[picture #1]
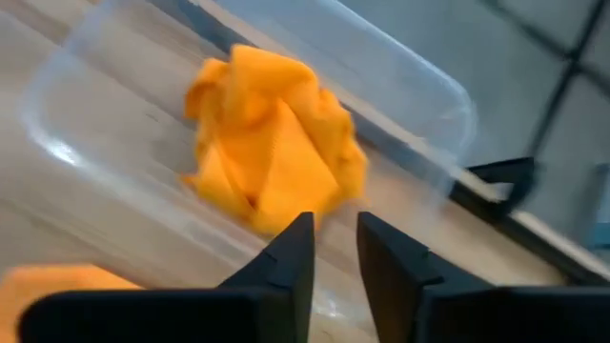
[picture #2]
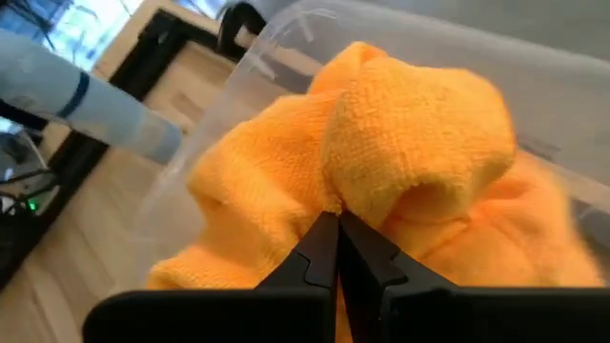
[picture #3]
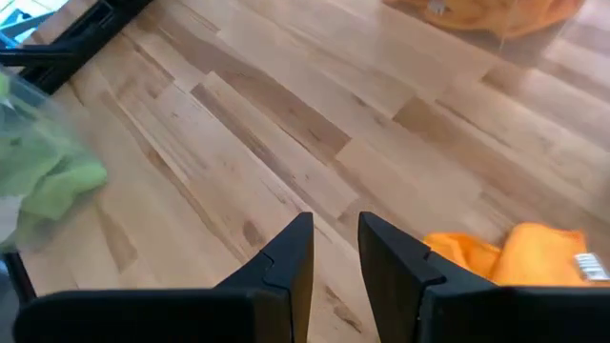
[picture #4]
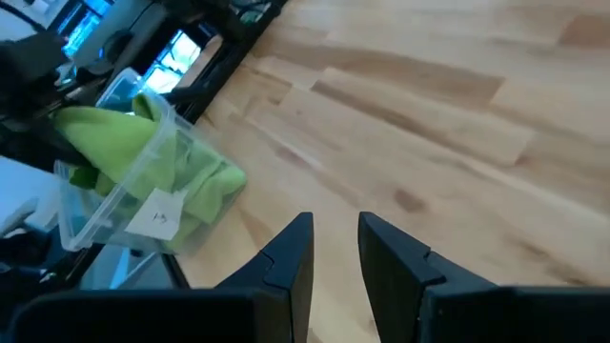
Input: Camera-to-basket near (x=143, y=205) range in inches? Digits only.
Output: 13.6
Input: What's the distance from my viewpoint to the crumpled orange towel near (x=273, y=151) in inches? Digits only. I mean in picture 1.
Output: 9.8
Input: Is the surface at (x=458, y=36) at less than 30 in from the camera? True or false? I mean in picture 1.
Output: false
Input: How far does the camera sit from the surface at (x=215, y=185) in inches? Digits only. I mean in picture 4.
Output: 16.1
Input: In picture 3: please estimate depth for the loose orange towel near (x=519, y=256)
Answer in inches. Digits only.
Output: 9.5
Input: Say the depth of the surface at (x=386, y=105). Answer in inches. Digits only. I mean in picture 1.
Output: 14.5
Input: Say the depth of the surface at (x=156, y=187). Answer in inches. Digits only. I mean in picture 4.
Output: 13.7
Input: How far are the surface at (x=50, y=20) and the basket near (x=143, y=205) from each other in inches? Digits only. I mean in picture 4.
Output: 116.1
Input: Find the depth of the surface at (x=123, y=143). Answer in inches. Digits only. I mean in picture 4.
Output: 13.4
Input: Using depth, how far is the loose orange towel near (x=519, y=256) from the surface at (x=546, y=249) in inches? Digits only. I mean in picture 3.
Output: 1.0
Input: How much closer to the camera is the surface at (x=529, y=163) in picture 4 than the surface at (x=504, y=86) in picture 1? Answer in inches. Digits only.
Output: 48.1
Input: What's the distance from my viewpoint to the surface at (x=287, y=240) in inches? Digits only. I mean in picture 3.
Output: 3.2
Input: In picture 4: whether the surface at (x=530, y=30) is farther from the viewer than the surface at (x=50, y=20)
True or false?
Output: false
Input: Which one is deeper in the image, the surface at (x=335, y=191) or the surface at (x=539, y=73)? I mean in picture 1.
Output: surface at (x=539, y=73)
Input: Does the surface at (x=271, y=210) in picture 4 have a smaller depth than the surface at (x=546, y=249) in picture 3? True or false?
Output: false
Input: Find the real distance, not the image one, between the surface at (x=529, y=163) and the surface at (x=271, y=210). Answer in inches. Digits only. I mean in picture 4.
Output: 10.9
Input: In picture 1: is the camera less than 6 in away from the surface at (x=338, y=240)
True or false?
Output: false
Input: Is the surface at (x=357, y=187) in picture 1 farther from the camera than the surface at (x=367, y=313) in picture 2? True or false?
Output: true
